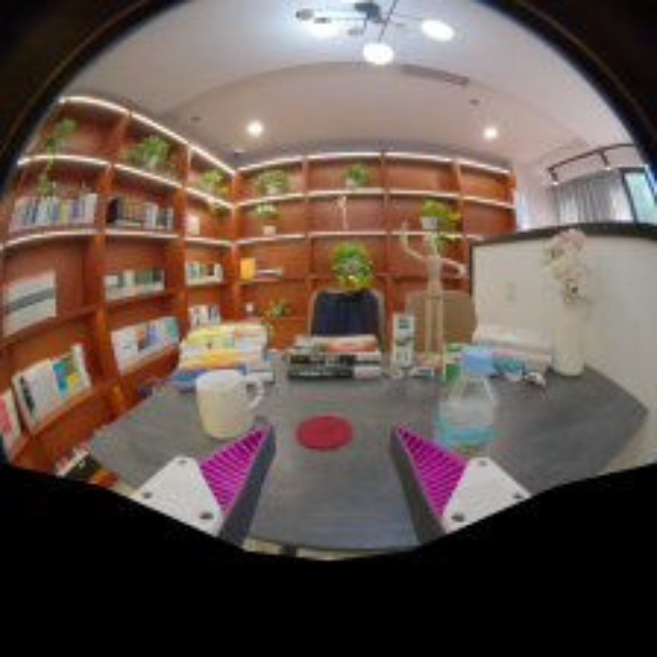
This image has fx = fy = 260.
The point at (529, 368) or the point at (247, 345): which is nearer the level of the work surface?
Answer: point at (529, 368)
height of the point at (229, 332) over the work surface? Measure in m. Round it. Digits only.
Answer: 0.10
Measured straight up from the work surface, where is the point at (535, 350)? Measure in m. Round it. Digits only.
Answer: 0.07
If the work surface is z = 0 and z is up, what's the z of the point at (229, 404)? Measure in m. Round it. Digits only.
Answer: 0.06
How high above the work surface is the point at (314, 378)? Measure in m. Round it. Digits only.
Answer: 0.00
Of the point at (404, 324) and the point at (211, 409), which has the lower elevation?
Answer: point at (211, 409)
